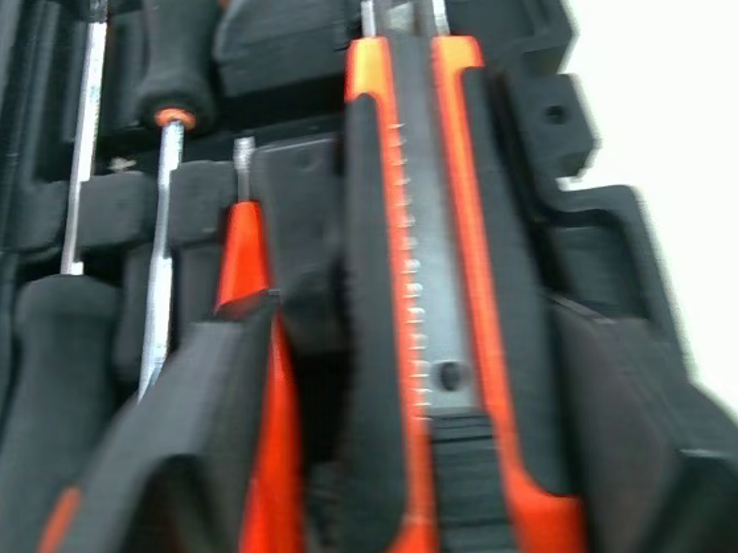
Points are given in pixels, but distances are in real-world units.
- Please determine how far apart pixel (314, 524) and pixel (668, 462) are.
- 7.0 cm
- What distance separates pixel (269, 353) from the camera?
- 10.3 cm
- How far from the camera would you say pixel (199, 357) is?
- 7.4 cm
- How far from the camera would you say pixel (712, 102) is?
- 13.4 cm
